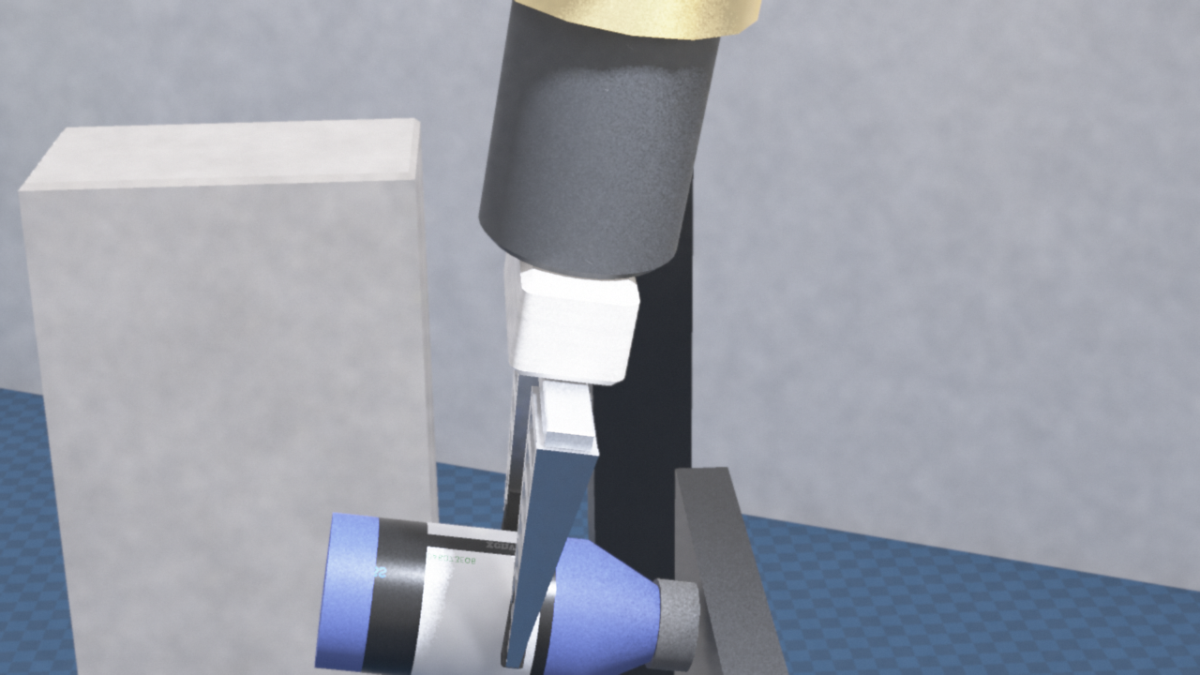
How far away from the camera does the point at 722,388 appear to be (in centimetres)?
269.2

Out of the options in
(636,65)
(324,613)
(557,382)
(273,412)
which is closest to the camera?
(636,65)

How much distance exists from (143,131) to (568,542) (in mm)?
782

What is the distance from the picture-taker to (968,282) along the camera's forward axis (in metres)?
2.500

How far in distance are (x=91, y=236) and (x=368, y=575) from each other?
67.8 centimetres

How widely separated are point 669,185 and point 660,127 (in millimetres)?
21

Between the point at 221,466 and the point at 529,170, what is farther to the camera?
the point at 221,466

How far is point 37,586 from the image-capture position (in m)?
2.570

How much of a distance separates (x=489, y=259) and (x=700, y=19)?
225.2 cm

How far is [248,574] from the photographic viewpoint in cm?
132.5

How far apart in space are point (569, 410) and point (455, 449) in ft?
7.739

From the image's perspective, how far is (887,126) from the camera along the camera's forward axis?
247.1cm

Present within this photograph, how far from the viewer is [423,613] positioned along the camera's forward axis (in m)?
0.618

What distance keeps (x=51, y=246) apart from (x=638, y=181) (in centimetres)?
77.2

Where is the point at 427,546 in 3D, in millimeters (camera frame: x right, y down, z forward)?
(-56, 67, 628)

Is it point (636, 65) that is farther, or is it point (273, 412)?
point (273, 412)

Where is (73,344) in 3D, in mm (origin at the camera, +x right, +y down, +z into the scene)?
(-340, 5, 1258)

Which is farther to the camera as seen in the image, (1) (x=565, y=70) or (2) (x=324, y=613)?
(2) (x=324, y=613)

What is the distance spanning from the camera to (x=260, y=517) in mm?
1310

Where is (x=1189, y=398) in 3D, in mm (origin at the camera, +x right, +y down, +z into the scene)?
(739, 77, 2440)

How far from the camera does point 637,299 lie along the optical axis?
1.846ft

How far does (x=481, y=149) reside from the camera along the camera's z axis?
2711 millimetres

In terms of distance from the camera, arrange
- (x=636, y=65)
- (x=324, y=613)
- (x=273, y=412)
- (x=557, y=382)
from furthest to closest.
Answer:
(x=273, y=412) → (x=324, y=613) → (x=557, y=382) → (x=636, y=65)
